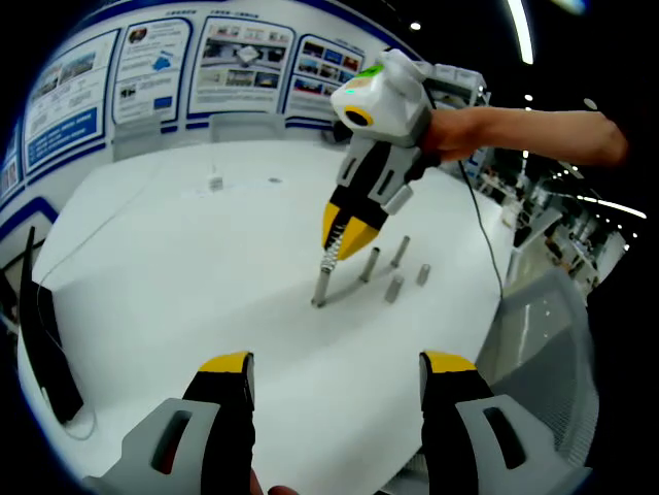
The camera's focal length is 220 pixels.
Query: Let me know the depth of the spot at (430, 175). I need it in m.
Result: About 1.252m from the camera.
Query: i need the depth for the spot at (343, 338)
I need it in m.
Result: Approximately 0.235m.
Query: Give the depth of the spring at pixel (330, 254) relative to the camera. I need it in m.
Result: That's 0.224m.
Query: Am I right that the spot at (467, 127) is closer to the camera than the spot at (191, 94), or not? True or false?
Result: true
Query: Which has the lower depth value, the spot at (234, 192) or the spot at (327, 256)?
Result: That would be the spot at (327, 256).
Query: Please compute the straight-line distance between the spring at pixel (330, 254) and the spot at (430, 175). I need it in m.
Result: 1.307m or so.
